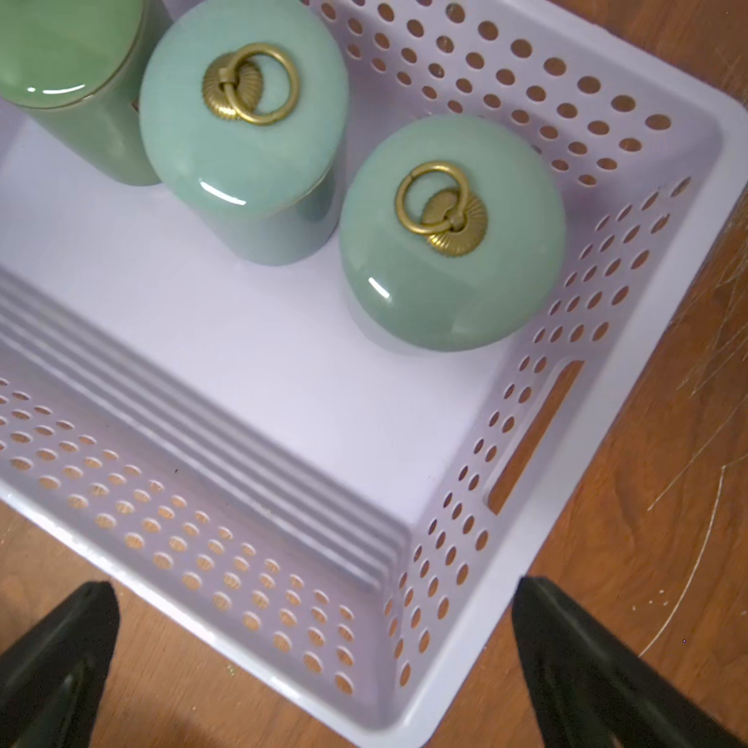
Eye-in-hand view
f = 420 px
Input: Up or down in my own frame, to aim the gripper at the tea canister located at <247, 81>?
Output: Up
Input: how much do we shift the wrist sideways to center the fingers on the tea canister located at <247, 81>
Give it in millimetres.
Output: 25 mm to the left
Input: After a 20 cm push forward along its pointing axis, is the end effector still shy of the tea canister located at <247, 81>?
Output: Nope
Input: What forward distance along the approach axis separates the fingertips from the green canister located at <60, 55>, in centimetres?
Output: 12.3 cm
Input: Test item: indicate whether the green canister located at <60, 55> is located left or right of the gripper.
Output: Left
